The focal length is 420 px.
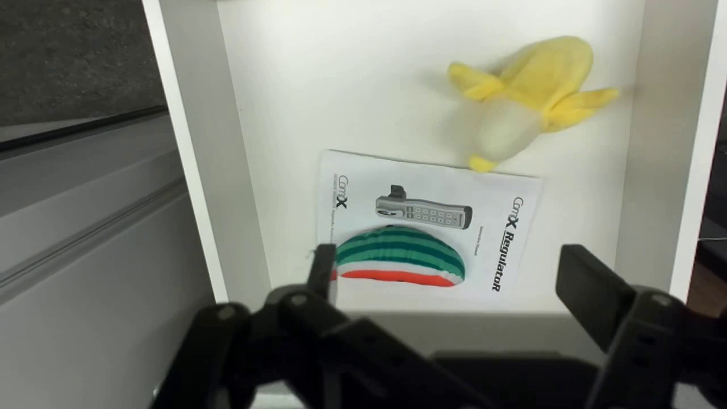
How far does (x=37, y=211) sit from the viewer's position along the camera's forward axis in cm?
33.8

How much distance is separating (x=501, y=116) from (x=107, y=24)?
4.015 ft

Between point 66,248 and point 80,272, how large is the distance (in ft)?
0.085

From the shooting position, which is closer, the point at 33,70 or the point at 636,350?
the point at 636,350

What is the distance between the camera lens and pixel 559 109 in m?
0.325

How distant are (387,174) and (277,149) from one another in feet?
0.386

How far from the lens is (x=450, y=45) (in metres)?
0.375

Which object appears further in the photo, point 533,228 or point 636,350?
point 533,228

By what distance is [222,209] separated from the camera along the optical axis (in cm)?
39.3

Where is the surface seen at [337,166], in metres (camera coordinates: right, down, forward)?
(-0.028, -0.040, 0.428)

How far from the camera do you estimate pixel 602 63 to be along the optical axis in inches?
14.30

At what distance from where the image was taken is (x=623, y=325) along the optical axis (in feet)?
0.318

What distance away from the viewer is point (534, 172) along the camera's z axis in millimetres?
403

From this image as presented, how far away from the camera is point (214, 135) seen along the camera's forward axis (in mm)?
381

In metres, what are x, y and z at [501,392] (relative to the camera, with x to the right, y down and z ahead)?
(0.028, 0.038, 0.085)

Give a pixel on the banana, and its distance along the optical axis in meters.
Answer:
[542,74], 0.328 meters

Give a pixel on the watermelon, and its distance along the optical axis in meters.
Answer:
(400, 258), 0.396 meters

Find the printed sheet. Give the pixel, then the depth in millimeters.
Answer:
(505, 227), 424 millimeters

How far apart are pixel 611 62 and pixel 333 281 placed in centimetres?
35.0

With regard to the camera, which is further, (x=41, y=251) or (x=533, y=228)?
(x=533, y=228)
